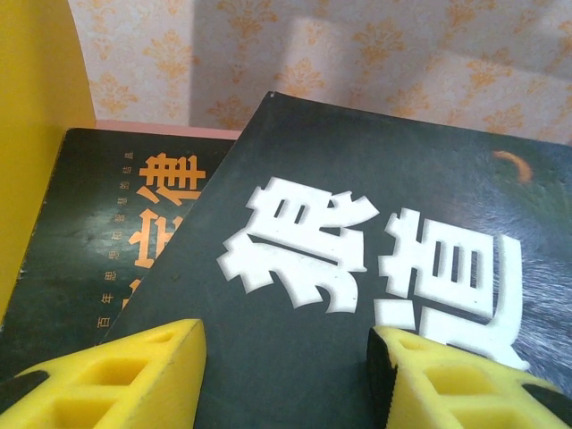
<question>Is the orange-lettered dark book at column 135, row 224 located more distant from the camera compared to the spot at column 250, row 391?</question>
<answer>yes</answer>
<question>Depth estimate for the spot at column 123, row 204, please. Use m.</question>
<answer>0.136 m</answer>
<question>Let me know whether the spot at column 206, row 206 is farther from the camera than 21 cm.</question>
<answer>no</answer>
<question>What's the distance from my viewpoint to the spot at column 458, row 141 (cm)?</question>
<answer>16.0 cm</answer>
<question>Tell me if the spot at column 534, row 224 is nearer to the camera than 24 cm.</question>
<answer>yes</answer>
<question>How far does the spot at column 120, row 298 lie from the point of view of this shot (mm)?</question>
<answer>115 mm</answer>
